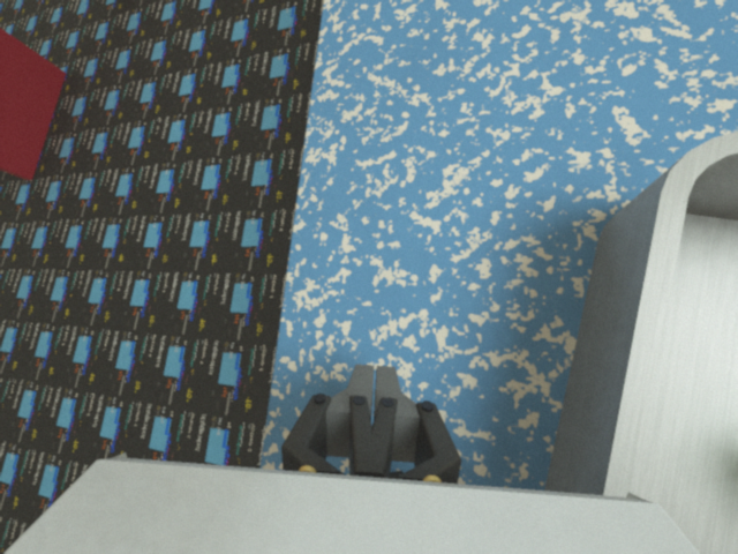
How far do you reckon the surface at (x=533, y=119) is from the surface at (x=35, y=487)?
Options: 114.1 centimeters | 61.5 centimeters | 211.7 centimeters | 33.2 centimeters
211.7 centimeters
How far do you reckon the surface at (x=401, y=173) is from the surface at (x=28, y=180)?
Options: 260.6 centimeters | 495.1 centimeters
260.6 centimeters
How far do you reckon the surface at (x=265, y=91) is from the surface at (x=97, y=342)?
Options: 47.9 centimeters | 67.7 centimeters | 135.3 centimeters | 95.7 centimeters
135.3 centimeters
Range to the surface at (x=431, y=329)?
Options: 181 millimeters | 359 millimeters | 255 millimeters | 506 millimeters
181 millimeters
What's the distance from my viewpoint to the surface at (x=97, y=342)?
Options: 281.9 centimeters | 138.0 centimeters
138.0 centimeters
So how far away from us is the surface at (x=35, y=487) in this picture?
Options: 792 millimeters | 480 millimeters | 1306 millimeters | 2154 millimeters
1306 millimeters
